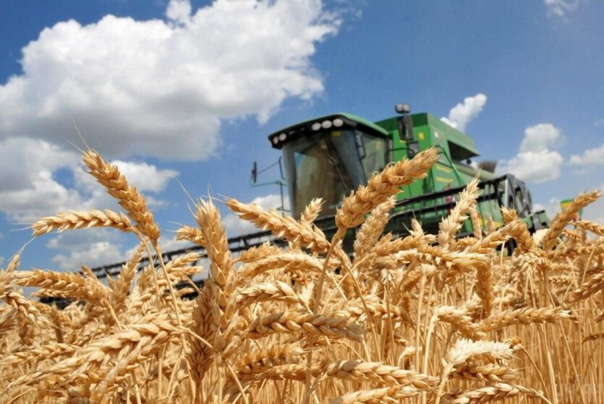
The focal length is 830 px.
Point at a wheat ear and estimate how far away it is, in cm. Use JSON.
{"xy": [383, 188], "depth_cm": 56.6}
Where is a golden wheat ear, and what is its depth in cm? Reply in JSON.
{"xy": [122, 193], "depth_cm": 57.9}
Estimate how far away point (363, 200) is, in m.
0.567
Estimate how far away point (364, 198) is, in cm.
56.7
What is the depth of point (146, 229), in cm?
57.9
